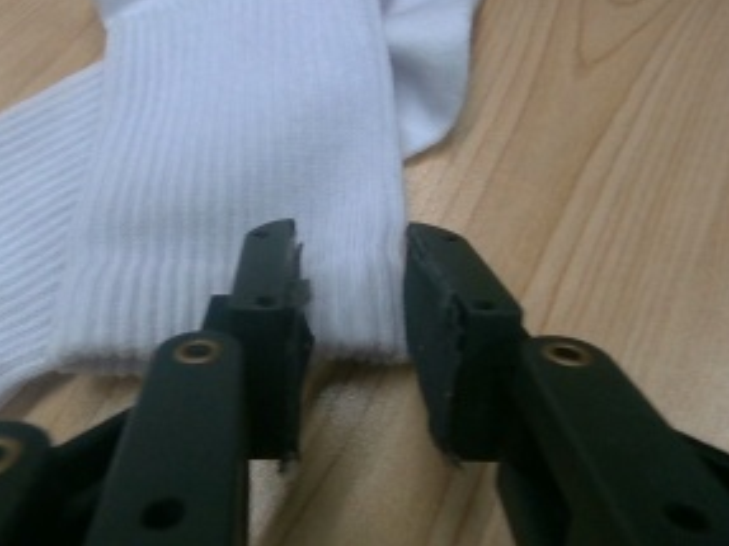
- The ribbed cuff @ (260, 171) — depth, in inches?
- 4.3 inches
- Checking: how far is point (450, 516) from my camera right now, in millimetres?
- 97 millimetres
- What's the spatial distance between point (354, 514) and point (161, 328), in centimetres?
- 4.7 centimetres
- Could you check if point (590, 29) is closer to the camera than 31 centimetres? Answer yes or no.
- Yes
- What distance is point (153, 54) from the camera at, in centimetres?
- 13.4 centimetres
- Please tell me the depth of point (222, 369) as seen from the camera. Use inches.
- 2.7 inches
